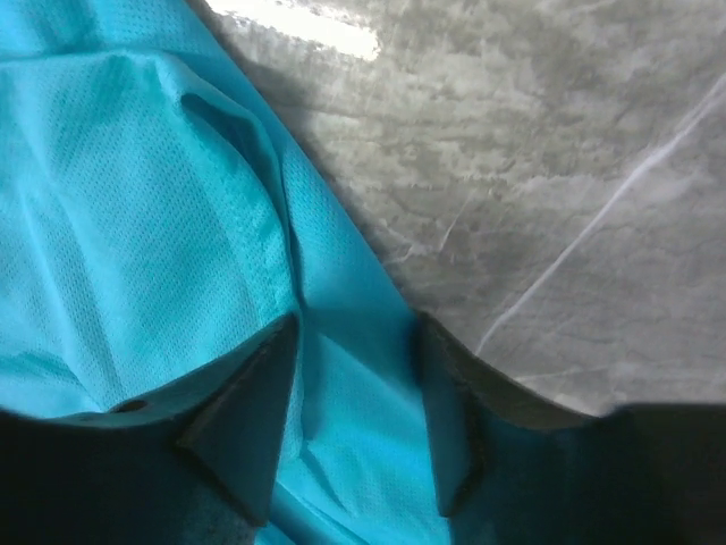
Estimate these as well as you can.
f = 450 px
Q1. Using depth, how far is the point at x=219, y=59 from the point at x=642, y=342?
A1. 0.150 m

Q2. Now find how far the point at x=483, y=401 is from the point at x=143, y=187.
A2. 0.116 m

Q3. Is the point at x=143, y=187 in front of the point at x=89, y=333, as seen from the camera? Answer yes or no.
A3. Yes

Q4. How far into the scene is the point at x=82, y=209, counting from the camera?
A4. 0.139 m

Q5. What depth would a depth sensor at the camera report for the point at x=219, y=59?
A5. 0.120 m

